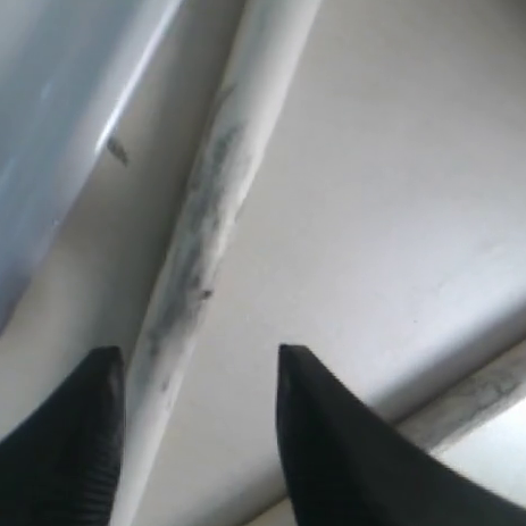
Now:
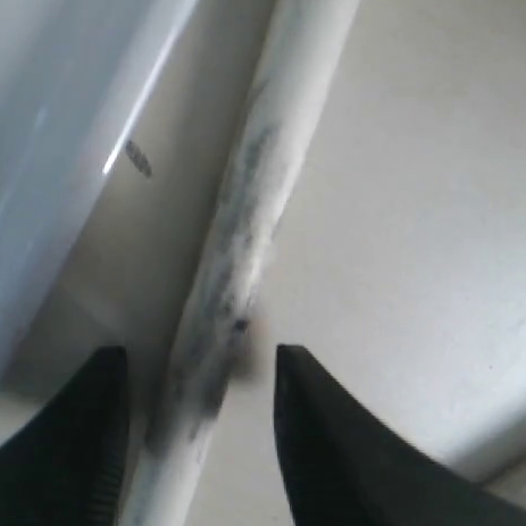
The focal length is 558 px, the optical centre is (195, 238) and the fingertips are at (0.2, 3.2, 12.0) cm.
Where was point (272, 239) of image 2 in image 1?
[235, 221]
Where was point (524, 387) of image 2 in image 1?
[443, 337]
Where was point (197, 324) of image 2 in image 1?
[169, 293]
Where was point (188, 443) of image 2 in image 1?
[160, 394]
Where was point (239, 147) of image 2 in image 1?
[208, 142]
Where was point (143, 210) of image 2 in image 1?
[122, 193]
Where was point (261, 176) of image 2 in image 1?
[228, 168]
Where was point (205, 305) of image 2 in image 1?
[176, 277]
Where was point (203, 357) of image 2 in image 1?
[174, 321]
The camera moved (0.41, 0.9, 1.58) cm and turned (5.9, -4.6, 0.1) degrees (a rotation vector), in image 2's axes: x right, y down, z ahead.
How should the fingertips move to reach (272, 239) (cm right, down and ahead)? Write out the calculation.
In image 1: (235, 221)
Lens distortion: small
With the camera's turn undone = (235, 221) rotated by (-5.9, 4.6, -0.1) degrees = (281, 279)
Parallax in y = 279 − 239 = 40 px
Pixels from centre = 279 − 238 = 41 px
Depth = (focal length × move down − pixels from centre × move ahead) / parallax = (558 × 0.9 − 41 × 1.58) / 40 = (502.2 − 64.78) / 40 = 437.42 / 40 = 10.9 cm
Right of the camera = (x − centre x) × depth / focal length = (272 − 195) × 10.9 / 558 = 1.5 cm
Down from the camera = (y − centre y) × depth / focal length = (239 − 238) × 10.9 / 558 = 0.0 cm
Offset = (right, down, depth) − fingertips = (1.5, 0.0, 10.9) − (0.2, 3.2, 12.0) = (1.3, -3.2, -1.1) cm
Between the fingers? no
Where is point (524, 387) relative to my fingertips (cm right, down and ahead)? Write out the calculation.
In image 1: (443, 337)
Lens distortion: small, but there's too little parallax to triangulate reliably
Depth by eye ≈ 14.2 cm
Right of the camera = (x − centre x) × depth / focal length = (524 − 195) × 14.2 / 558 = 8.4 cm
Down from the camera = (y − centre y) × depth / focal length = (387 − 238) × 14.2 / 558 = 3.8 cm
Offset = (right, down, depth) − fingertips = (8.4, 3.8, 14.2) − (0.2, 3.2, 12.0) = (8.2, 0.6, 2.2) cm
Between the fingers? no
